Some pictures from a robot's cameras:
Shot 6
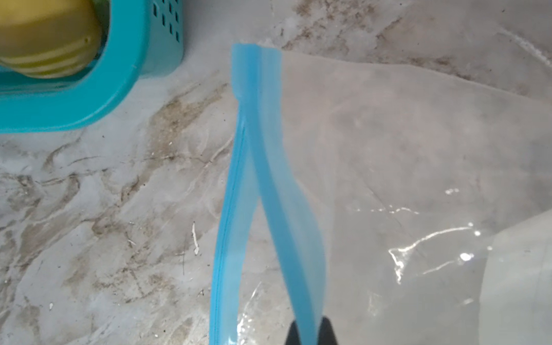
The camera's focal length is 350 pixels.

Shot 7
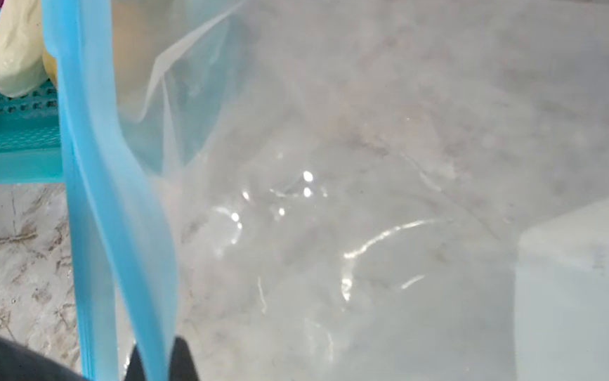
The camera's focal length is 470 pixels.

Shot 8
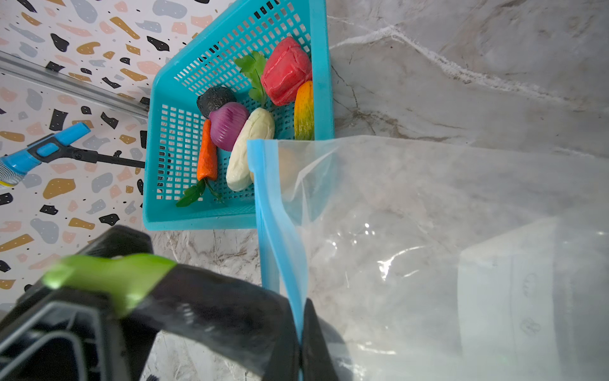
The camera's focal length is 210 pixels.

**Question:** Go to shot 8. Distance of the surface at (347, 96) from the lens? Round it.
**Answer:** ~28cm

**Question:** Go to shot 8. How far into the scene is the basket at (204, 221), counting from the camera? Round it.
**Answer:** ~27cm

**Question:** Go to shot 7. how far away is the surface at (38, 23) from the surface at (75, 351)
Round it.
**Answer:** ~21cm

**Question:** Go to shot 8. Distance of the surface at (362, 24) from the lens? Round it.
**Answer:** ~28cm

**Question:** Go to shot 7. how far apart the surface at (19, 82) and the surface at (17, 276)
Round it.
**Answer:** ~15cm

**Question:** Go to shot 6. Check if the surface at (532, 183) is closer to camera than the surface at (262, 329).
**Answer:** yes

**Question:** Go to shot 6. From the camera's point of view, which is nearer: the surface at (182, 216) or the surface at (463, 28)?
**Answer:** the surface at (463, 28)

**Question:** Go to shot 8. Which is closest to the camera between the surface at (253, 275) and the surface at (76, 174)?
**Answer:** the surface at (253, 275)

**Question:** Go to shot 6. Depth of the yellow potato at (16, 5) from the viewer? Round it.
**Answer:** ~18cm

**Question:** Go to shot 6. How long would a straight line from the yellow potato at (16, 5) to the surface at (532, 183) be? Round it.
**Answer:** ~29cm

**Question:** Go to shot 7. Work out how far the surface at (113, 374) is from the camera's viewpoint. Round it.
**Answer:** ~15cm

